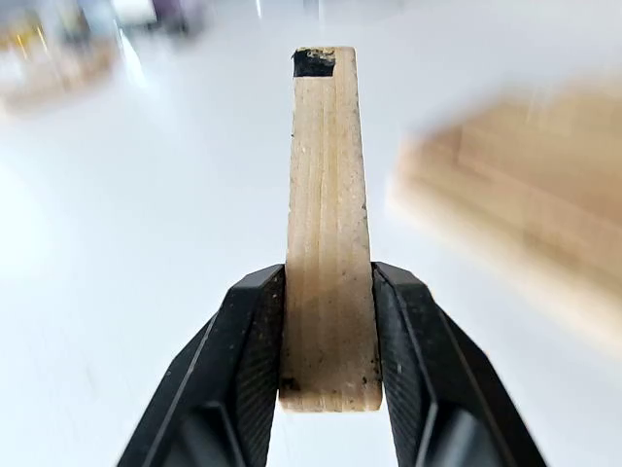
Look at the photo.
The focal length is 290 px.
How far off is the spot at pixel (x=370, y=410) from whoever took this picture?
78 millimeters
Camera distance of the spot at pixel (x=352, y=269)?
92 millimeters
Say whether the spot at pixel (x=400, y=183) is located less than 91 millimeters from the camera that shot this. Return a boolean.
false
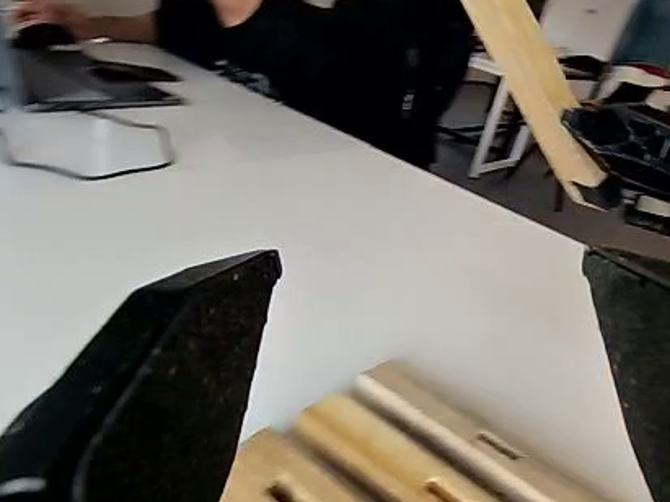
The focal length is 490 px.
How far off is the spot at pixel (x=339, y=391) from whoever took this picture?
369 millimeters
Camera distance of the spot at pixel (x=409, y=382)?
369 millimeters
Say whether the spot at pixel (x=654, y=424) is located less than 50 millimeters from the camera that shot this. Return a boolean.
false
